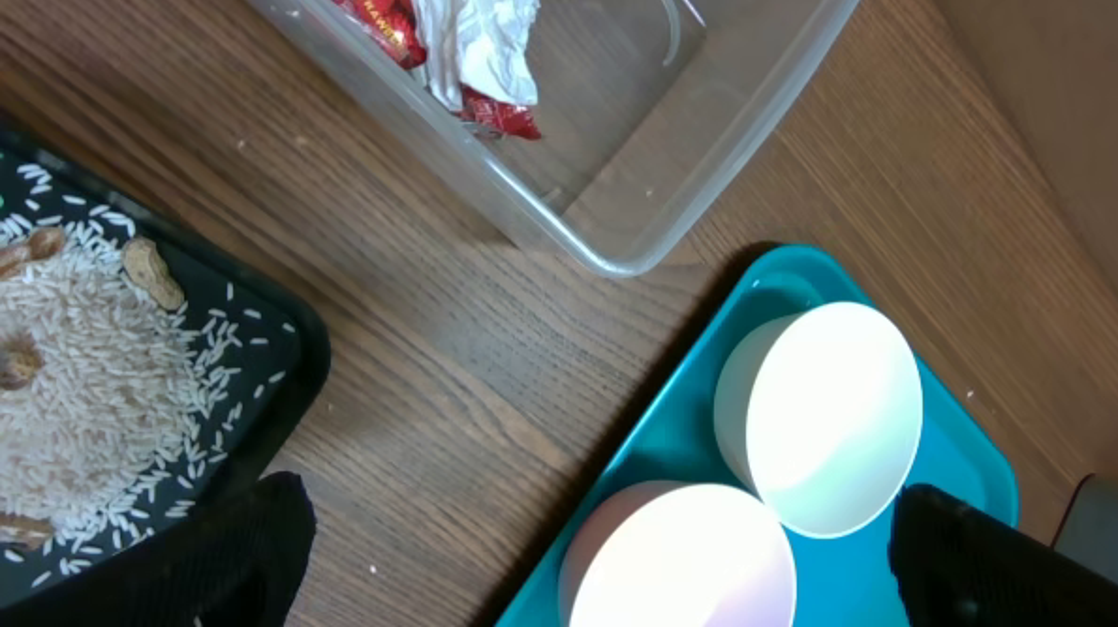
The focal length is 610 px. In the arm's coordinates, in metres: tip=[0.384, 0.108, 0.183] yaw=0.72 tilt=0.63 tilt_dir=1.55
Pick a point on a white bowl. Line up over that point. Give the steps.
White bowl: at (679, 562)
Spot straight below the gripper: (410, 362)
Offset right in the picture ≈ 0.127 m
Offset up in the picture ≈ -0.104 m
Picture right, in the arm's axes = (cos(yaw), sin(yaw)) = (cos(0.72), sin(0.72)) = (0.752, 0.659)
Picture up, in the arm's axes = (-sin(yaw), cos(yaw)) = (-0.659, 0.752)
Move = offset right * picture right + offset up * picture up = 0.127 * (0.752, 0.659) + (-0.104) * (-0.659, 0.752) = (0.164, 0.005) m
Target = tip + move = (0.384, 0.108) + (0.164, 0.005) = (0.548, 0.113) m
Length of the move = sqrt(0.164^2 + 0.005^2) = 0.164 m
Already lined up (within 0.02 m)? 0.164 >= 0.02, so no
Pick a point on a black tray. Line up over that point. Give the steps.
Black tray: at (294, 353)
Spot straight below the gripper: (410, 362)
Offset right in the picture ≈ -0.046 m
Offset up in the picture ≈ 0.006 m
Picture right, in the arm's axes = (cos(yaw), sin(yaw)) = (cos(0.72), sin(0.72)) = (0.752, 0.659)
Picture up, in the arm's axes = (-sin(yaw), cos(yaw)) = (-0.659, 0.752)
Move = offset right * picture right + offset up * picture up = -0.046 * (0.752, 0.659) + 0.006 * (-0.659, 0.752) = (-0.039, -0.026) m
Target = tip + move = (0.384, 0.108) + (-0.039, -0.026) = (0.345, 0.082) m
Length of the move = sqrt((-0.039)^2 + (-0.026)^2) = 0.047 m
Already lined up (within 0.02 m)? 0.047 >= 0.02, so no
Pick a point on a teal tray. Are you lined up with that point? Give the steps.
Teal tray: at (795, 280)
Spot straight below the gripper: (410, 362)
Offset right in the picture ≈ 0.211 m
Offset up in the picture ≈ 0.039 m
Picture right, in the arm's axes = (cos(yaw), sin(yaw)) = (cos(0.72), sin(0.72)) = (0.752, 0.659)
Picture up, in the arm's axes = (-sin(yaw), cos(yaw)) = (-0.659, 0.752)
Move = offset right * picture right + offset up * picture up = 0.211 * (0.752, 0.659) + 0.039 * (-0.659, 0.752) = (0.133, 0.168) m
Target = tip + move = (0.384, 0.108) + (0.133, 0.168) = (0.517, 0.276) m
Length of the move = sqrt(0.133^2 + 0.168^2) = 0.214 m
Lined up (within 0.02 m)? 0.214 >= 0.02, so no
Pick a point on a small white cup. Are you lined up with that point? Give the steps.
Small white cup: at (820, 389)
Spot straight below the gripper: (410, 362)
Offset right in the picture ≈ 0.220 m
Offset up in the picture ≈ -0.022 m
Picture right, in the arm's axes = (cos(yaw), sin(yaw)) = (cos(0.72), sin(0.72)) = (0.752, 0.659)
Picture up, in the arm's axes = (-sin(yaw), cos(yaw)) = (-0.659, 0.752)
Move = offset right * picture right + offset up * picture up = 0.220 * (0.752, 0.659) + (-0.022) * (-0.659, 0.752) = (0.180, 0.128) m
Target = tip + move = (0.384, 0.108) + (0.180, 0.128) = (0.564, 0.236) m
Length of the move = sqrt(0.180^2 + 0.128^2) = 0.221 m
Lined up (within 0.02 m)? 0.221 >= 0.02, so no
